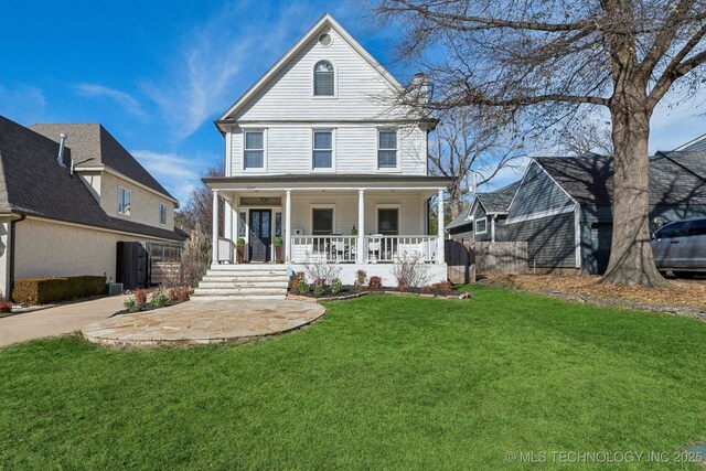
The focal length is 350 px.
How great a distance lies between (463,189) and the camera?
30438 mm

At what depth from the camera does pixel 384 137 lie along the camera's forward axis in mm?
13664

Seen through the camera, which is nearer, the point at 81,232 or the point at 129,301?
the point at 129,301

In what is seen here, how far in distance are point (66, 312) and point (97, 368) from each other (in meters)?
5.50

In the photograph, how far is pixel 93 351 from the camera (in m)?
4.88

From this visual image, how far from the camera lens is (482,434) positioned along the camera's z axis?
2711 mm

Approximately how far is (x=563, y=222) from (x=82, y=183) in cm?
2061

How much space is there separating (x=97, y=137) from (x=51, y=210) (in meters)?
6.55

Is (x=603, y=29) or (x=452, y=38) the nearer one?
(x=603, y=29)

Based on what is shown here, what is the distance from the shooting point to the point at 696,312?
6504mm

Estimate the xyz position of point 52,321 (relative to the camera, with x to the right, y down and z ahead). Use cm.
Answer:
(-614, 176, 716)

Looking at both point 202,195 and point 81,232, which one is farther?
point 202,195

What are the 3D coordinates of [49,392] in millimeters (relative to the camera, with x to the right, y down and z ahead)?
(-3078, 1586, 3547)

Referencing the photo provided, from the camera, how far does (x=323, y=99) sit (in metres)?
13.6

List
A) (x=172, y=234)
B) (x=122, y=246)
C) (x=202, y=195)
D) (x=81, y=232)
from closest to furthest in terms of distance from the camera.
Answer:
(x=81, y=232) → (x=122, y=246) → (x=172, y=234) → (x=202, y=195)

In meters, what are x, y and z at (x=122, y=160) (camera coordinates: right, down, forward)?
(-11.38, -3.71, 17.33)

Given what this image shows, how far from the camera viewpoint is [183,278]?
34.8 feet

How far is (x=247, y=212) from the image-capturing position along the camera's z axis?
45.0 ft

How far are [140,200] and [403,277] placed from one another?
47.0 feet

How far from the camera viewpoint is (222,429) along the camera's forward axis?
281cm

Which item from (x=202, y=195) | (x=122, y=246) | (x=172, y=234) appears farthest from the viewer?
(x=202, y=195)

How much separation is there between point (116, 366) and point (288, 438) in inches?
111

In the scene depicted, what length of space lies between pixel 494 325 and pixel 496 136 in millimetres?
7223
